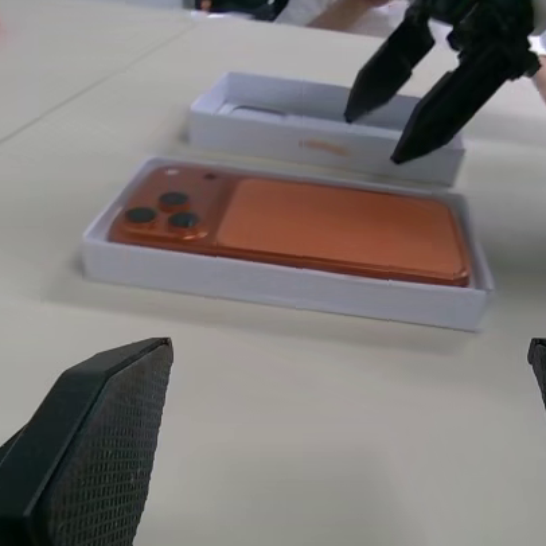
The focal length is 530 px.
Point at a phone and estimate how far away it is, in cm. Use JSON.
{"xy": [187, 209], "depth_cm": 24.3}
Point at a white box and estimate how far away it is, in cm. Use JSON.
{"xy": [304, 105], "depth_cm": 41.2}
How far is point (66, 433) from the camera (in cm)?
6.4
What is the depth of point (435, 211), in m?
0.267
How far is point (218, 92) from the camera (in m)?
0.401
